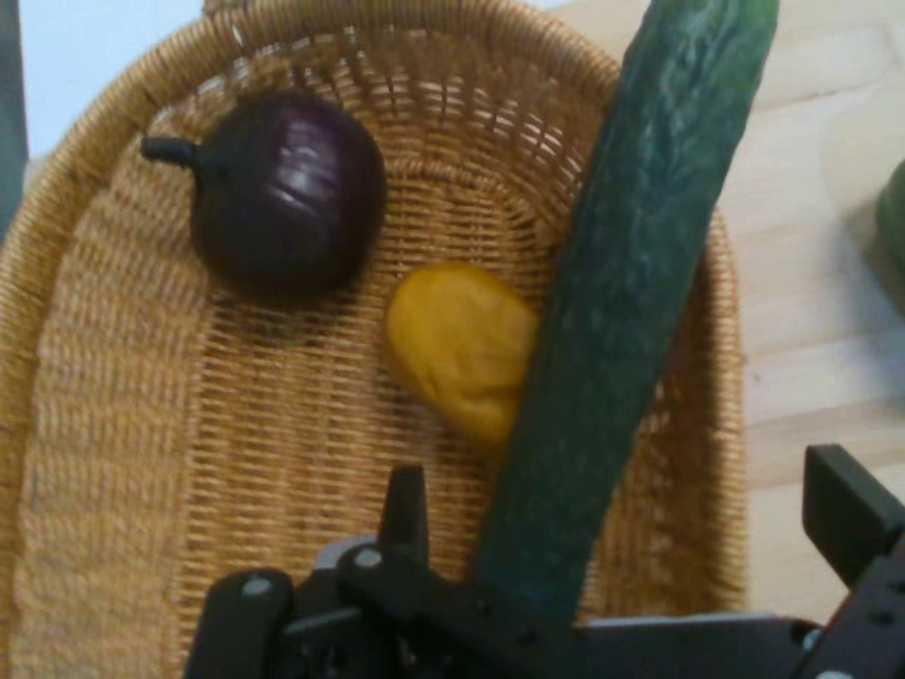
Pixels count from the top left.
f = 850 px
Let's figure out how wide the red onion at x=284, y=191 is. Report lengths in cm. 7.5 centimetres
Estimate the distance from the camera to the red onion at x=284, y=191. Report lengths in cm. 29.9 centimetres
